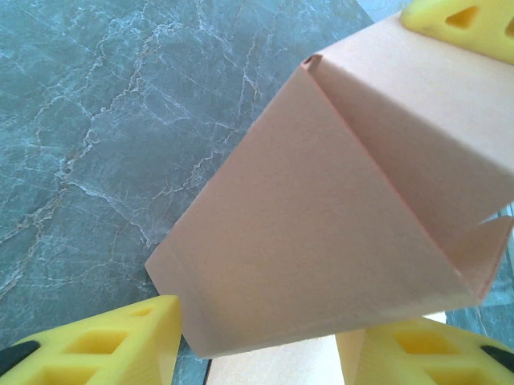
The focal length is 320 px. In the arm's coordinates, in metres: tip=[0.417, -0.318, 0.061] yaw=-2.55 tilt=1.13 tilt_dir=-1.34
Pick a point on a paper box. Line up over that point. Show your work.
Paper box: at (338, 222)
Going straight down, the gripper lands at: (257, 310)
Offset right in the picture ≈ -0.014 m (measured parallel to the ground, though from here the point appears right of the landing spot)
Offset up in the picture ≈ 0.006 m
Picture right, in the arm's axes = (cos(yaw), sin(yaw)) = (cos(-2.55), sin(-2.55)) = (-0.830, -0.558)
Picture up, in the arm's axes = (-sin(yaw), cos(yaw)) = (0.558, -0.830)
Move = offset right * picture right + offset up * picture up = -0.014 * (-0.830, -0.558) + 0.006 * (0.558, -0.830) = (0.015, 0.003) m
Goal = tip + move = (0.417, -0.318) + (0.015, 0.003) = (0.432, -0.315) m
Length of the move = sqrt(0.015^2 + 0.003^2) = 0.015 m
Lined up before moving (within 0.02 m)? 0.015 < 0.02, so yes
